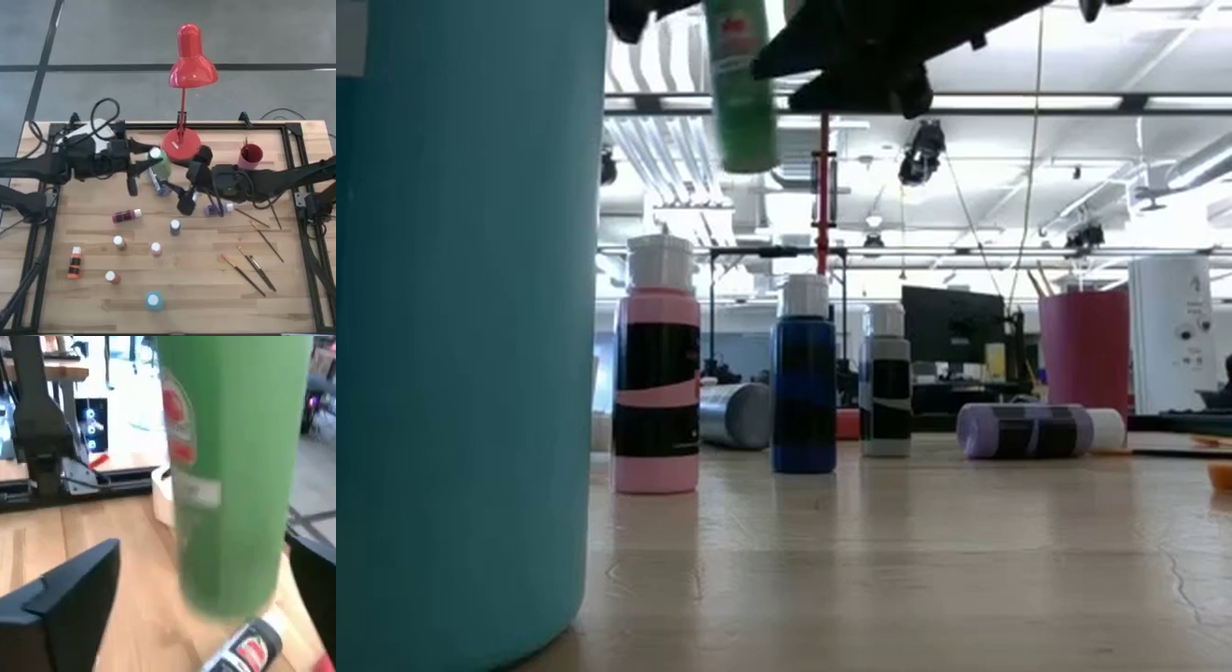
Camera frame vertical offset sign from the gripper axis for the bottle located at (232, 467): up
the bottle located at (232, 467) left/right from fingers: 3 millimetres to the right
